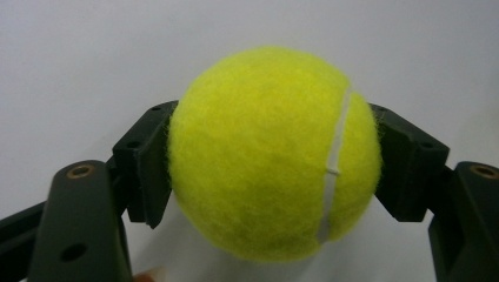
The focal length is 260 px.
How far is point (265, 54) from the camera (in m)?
0.06
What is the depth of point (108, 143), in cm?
11.8
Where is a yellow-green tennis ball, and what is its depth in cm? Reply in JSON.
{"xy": [274, 135], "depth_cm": 4.9}
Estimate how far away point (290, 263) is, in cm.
10.8
